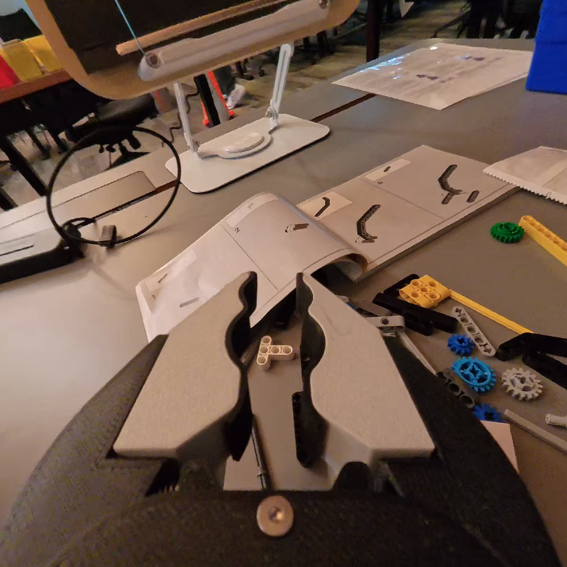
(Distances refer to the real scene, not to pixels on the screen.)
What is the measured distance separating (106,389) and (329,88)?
0.68 meters

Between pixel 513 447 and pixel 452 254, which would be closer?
pixel 513 447

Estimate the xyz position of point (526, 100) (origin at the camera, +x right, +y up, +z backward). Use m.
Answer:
(0.307, 0.229, -0.413)

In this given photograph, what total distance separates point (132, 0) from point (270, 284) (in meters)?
0.30

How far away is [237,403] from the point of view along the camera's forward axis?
71mm

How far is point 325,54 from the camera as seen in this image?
402.4cm

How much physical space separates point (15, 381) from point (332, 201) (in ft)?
1.06

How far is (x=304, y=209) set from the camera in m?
0.33

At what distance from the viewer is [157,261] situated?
320mm

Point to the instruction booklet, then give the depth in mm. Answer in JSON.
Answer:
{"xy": [311, 236], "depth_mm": 242}

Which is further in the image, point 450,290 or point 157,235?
point 157,235

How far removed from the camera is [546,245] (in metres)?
0.23

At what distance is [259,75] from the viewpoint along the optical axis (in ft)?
12.99

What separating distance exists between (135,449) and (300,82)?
3.94m

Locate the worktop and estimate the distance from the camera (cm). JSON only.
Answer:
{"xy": [33, 367], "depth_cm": 24.5}

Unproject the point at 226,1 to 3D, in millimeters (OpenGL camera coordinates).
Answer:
(-57, 274, -325)

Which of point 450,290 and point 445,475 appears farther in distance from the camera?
point 450,290

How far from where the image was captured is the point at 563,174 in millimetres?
271

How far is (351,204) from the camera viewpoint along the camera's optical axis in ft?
1.03
